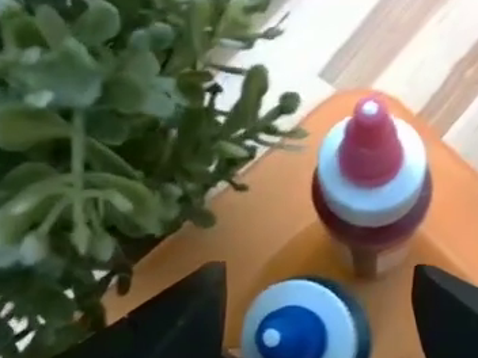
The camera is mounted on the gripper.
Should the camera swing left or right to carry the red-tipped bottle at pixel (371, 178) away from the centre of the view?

left

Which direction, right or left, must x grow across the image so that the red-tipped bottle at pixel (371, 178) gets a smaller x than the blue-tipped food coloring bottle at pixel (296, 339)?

left

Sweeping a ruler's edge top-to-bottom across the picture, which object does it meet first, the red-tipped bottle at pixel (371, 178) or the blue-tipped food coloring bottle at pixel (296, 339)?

the red-tipped bottle

